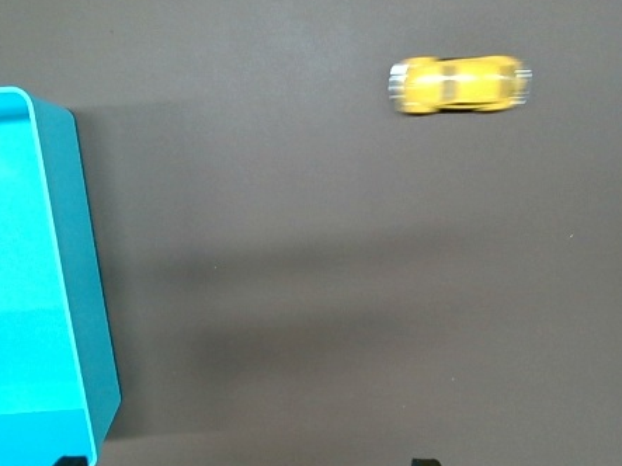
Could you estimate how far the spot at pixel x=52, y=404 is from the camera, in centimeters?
54.4 cm
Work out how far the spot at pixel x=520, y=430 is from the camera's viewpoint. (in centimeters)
57.2 cm
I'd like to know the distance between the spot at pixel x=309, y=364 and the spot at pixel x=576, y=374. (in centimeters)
27.6 cm
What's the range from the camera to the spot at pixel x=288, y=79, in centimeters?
50.2 cm
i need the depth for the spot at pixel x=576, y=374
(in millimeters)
563 mm
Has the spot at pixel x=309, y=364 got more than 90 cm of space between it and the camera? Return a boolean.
false
